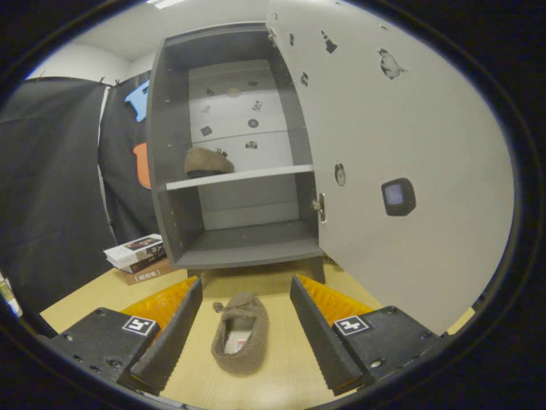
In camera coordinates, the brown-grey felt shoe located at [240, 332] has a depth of 25.6 centimeters.
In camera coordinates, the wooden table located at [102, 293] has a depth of 32.7 centimeters.
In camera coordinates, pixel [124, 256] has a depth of 43.9 centimeters.
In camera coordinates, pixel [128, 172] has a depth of 77.6 centimeters.
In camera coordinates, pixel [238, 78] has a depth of 58.7 centimeters.
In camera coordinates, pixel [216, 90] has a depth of 58.3 centimeters.
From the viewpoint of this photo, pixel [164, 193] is 37.0 centimeters away.
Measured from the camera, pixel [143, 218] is 81.9 centimeters away.
